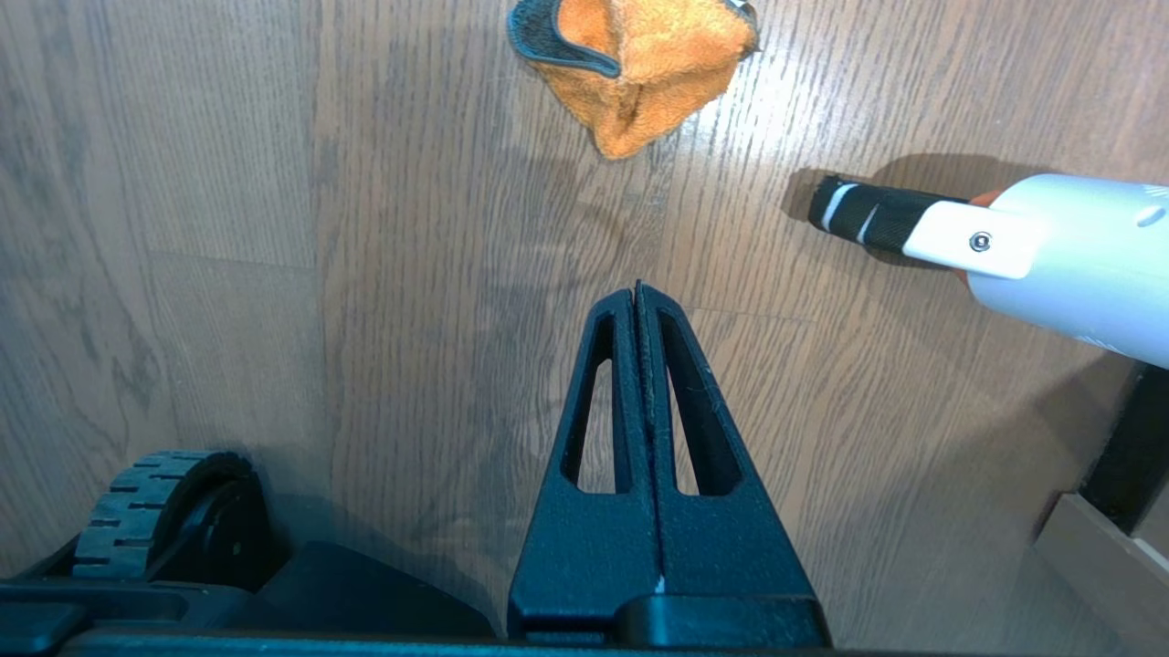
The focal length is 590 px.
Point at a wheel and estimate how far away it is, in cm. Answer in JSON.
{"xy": [160, 486], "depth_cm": 40.9}
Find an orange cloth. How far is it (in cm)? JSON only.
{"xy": [679, 42], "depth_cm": 31.6}
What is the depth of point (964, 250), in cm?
29.4
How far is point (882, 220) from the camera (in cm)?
32.7
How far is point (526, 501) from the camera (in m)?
0.505
